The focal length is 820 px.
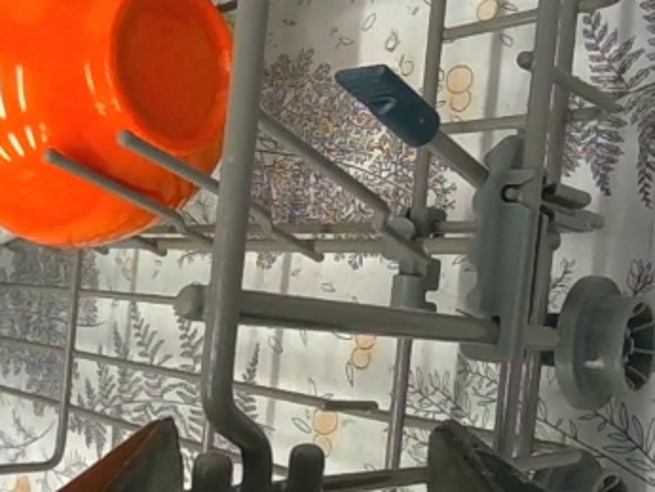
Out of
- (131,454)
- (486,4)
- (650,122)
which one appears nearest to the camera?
(131,454)

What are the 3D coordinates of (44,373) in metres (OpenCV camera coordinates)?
(-0.162, 0.073, 0.459)

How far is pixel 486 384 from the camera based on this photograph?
0.857ft

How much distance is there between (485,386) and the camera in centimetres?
26.2

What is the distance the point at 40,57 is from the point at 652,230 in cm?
18.0

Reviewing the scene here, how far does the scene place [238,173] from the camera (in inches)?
4.88

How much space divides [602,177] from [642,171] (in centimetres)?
1.2

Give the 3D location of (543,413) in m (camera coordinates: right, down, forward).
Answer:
(0.065, 0.051, 0.246)

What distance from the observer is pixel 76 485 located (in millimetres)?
107

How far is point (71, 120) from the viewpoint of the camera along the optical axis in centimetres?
24.1

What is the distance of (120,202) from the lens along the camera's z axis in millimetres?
253

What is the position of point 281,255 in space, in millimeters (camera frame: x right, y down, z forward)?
(-19, 5, 338)

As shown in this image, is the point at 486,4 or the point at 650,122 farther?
the point at 486,4

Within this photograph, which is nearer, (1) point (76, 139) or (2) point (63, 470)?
(1) point (76, 139)

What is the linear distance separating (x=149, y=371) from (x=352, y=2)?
191 mm

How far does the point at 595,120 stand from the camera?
0.253 m

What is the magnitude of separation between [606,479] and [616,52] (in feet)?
0.412

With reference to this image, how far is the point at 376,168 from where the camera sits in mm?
310

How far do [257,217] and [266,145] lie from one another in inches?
1.90

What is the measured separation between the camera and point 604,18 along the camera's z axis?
25.8 cm

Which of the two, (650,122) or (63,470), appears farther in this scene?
(63,470)

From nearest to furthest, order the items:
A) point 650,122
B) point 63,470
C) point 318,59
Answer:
point 650,122 → point 318,59 → point 63,470

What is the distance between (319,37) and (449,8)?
0.063 meters
